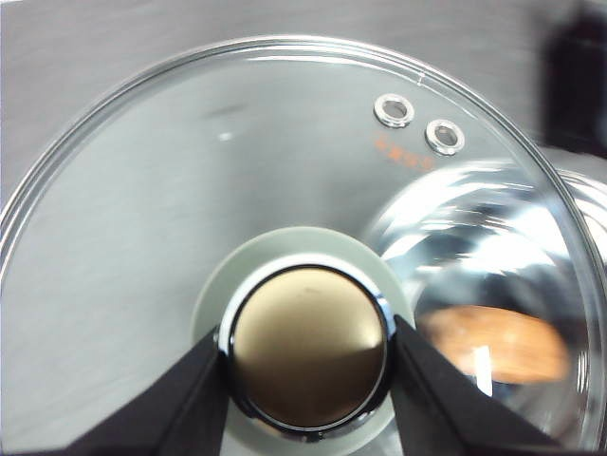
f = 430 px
Query: Depth difference? the surface at (169, 285) vs. the surface at (340, 45). Roughly is fine. Say it as you would aloud.
Result: two hundred thirty-four millimetres
Query: Depth difference? the surface at (258, 15) vs. the surface at (113, 436). Roughly is fine. Say it as you would aloud.
Result: four hundred twenty millimetres
Query: How far from the camera would you say the surface at (80, 31) is? Roughly is fine. Say it as you would aloud.
Result: four hundred eighty-three millimetres
Query: Is it more than 200 millimetres from the camera to the surface at (320, 171)?
Result: yes
Query: Depth of the surface at (338, 174) from the viewer? Roughly is fine. Say it as you would aloud.
Result: four hundred forty-eight millimetres
Query: Distance between the surface at (320, 171) and the surface at (340, 45) please
Roughly is fine. Say it as you would aloud.
Result: two hundred sixty-eight millimetres
Query: How long would a straight line from the surface at (80, 31) to the surface at (113, 436) be? Roughly is fine. Say it as you would aloud.
Result: five hundred thirty-two millimetres
